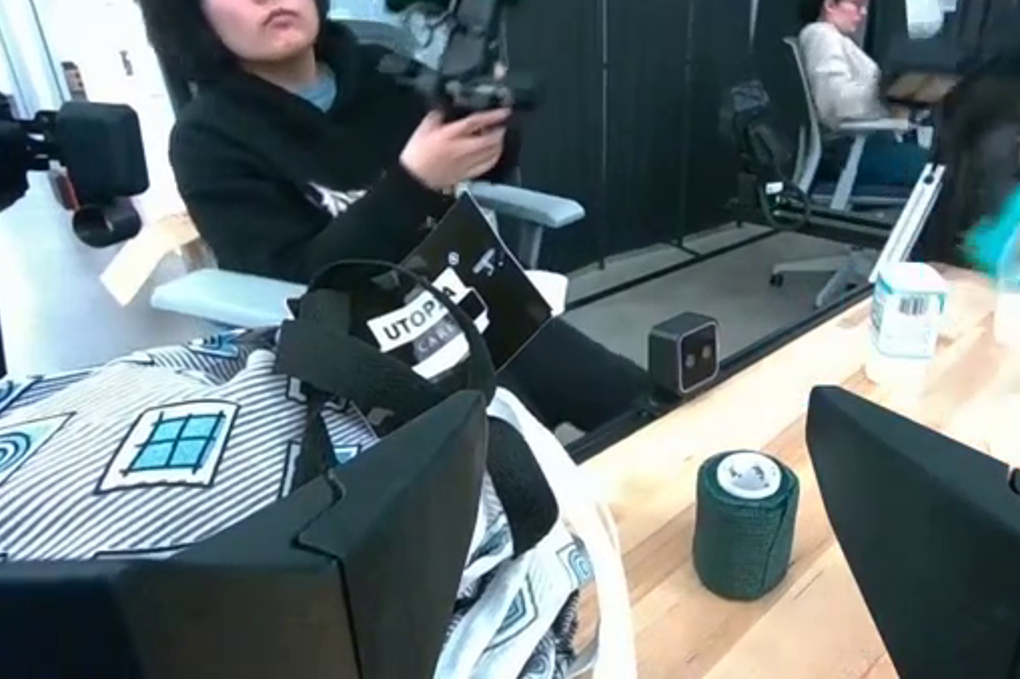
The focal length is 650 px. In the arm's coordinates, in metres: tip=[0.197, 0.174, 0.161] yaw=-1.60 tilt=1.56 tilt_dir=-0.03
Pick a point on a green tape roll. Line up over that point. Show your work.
Green tape roll: at (748, 487)
Spot straight below the gripper: below the picture
Error right in the picture ≈ 0.049 m
Error up in the picture ≈ 0.145 m
Picture right, in the arm's axes = (cos(yaw), sin(yaw)) = (cos(-1.60), sin(-1.60)) = (-0.029, -1.000)
Picture up, in the arm's axes = (-sin(yaw), cos(yaw)) = (1.000, -0.029)
Move = error right × picture right + error up × picture up = 0.049 × (-0.029, -1.000) + 0.145 × (1.000, -0.029) = (0.144, -0.053) m
Target = tip + move = (0.197, 0.174) + (0.144, -0.053) = (0.341, 0.121) m
Distance to move = √(0.144² + (-0.053)²) = 0.153 m
Lined up before the move (within 0.02 m)? 0.153 ≥ 0.02, so no
